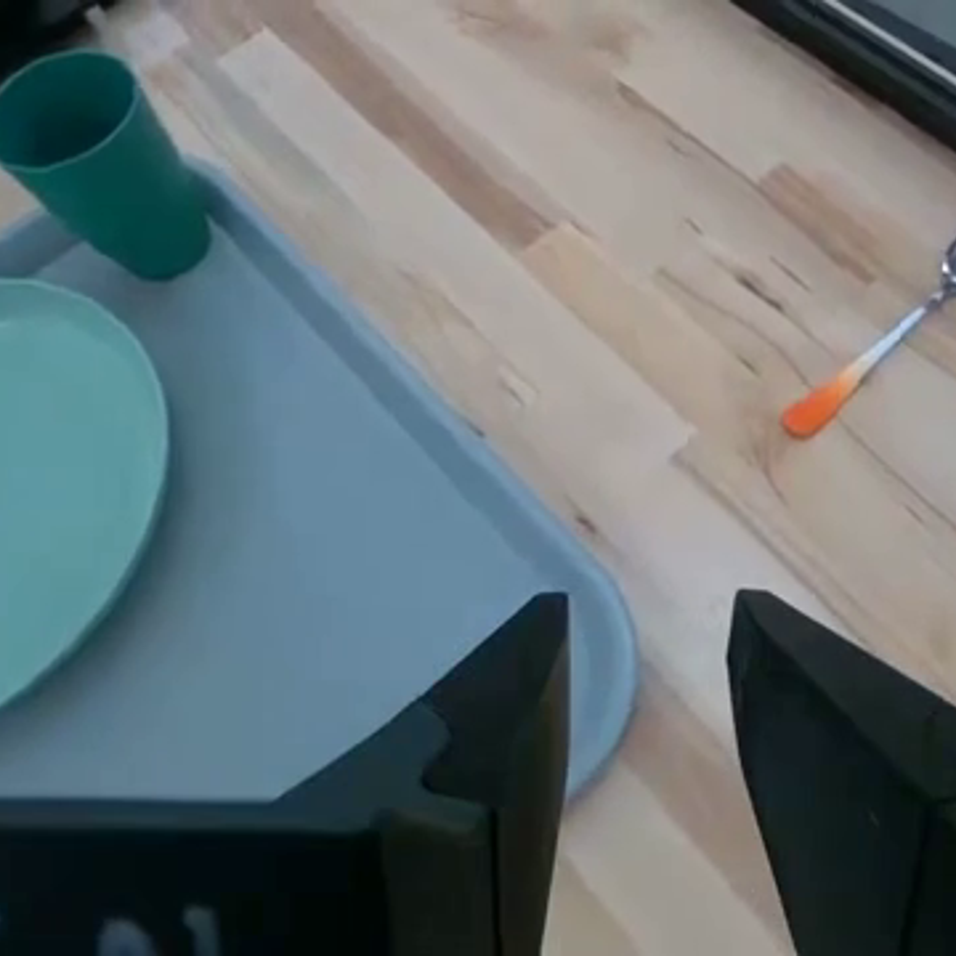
The estimated width of the cup is 7.0 centimetres.
From the lens, the cup is about 44.7 centimetres away.
